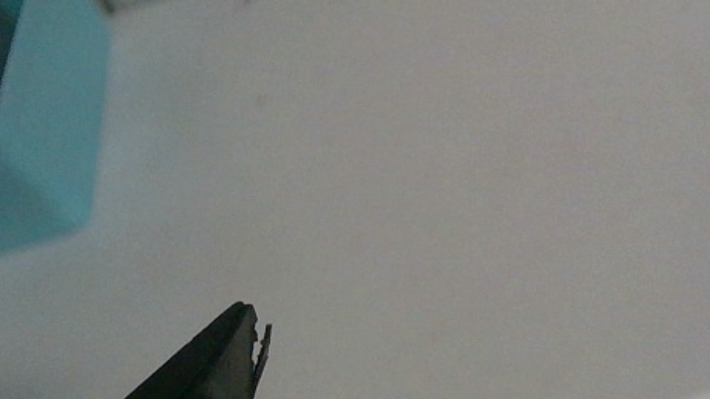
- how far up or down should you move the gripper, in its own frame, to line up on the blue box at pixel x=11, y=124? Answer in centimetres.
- 7.9 cm down
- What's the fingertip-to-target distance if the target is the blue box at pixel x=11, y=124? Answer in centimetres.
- about 34.2 cm
